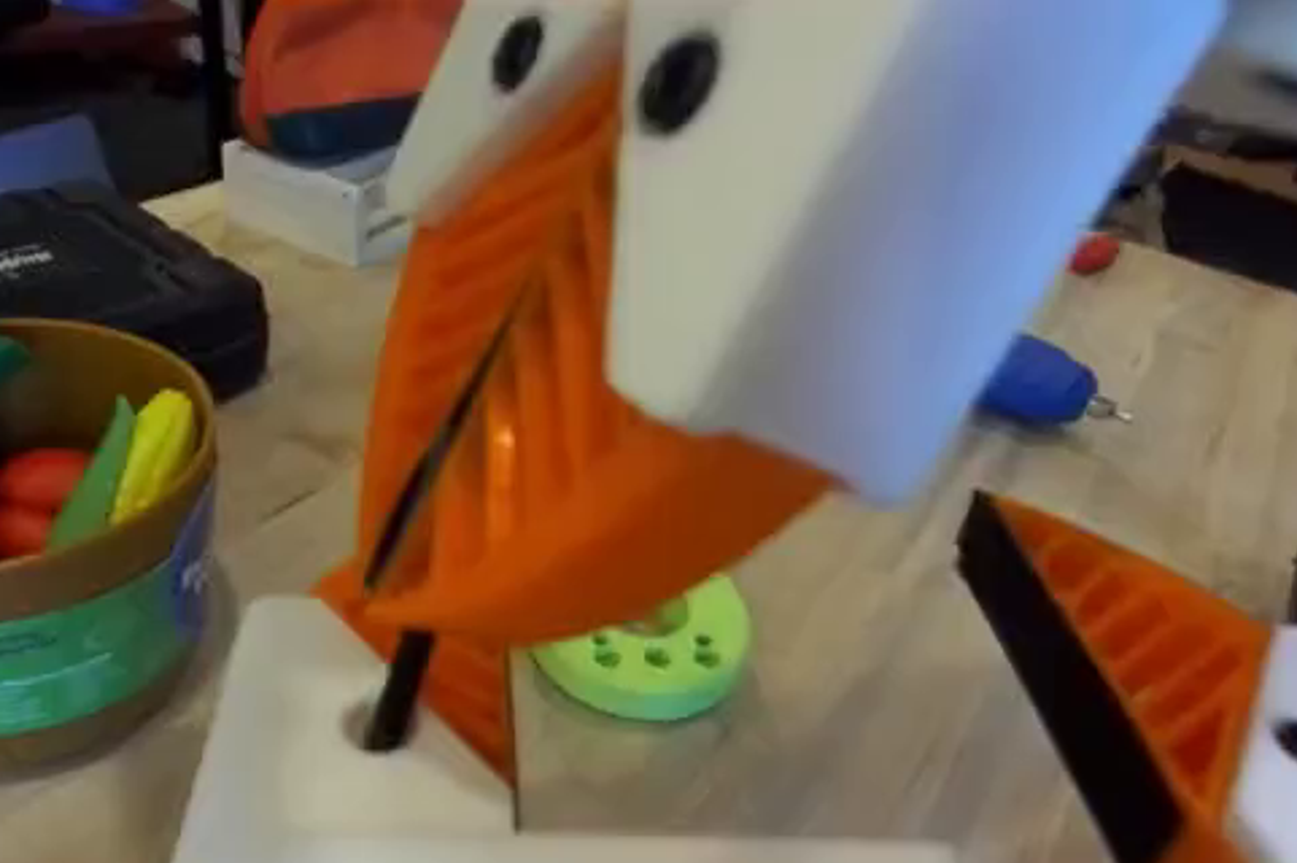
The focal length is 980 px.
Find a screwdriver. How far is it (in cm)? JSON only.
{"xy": [1044, 395], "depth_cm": 54.1}
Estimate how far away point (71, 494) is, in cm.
30.5
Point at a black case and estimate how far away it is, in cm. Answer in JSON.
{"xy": [68, 254], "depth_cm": 47.7}
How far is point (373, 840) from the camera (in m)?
0.105
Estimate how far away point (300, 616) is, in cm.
13.6
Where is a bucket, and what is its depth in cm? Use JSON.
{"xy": [9, 659], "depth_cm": 27.6}
